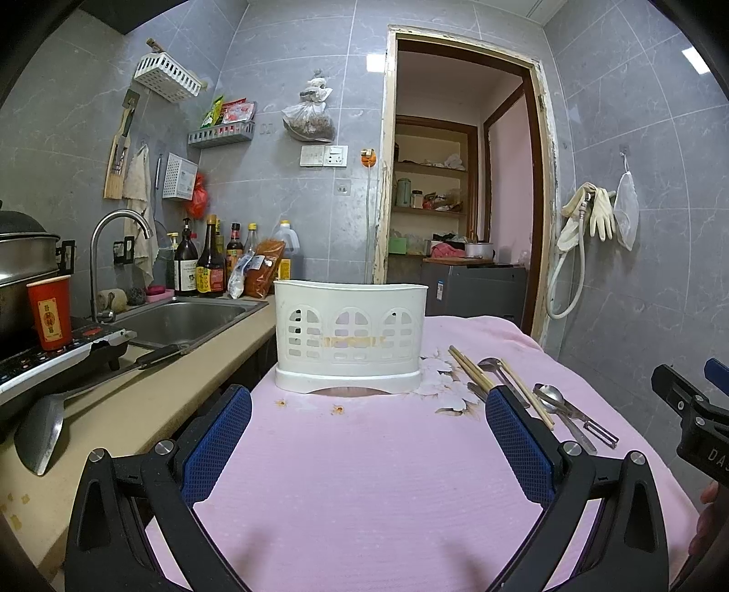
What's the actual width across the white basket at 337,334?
around 11.7 cm
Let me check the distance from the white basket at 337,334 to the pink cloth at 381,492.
around 17.7 cm
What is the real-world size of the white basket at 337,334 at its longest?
around 17.4 cm
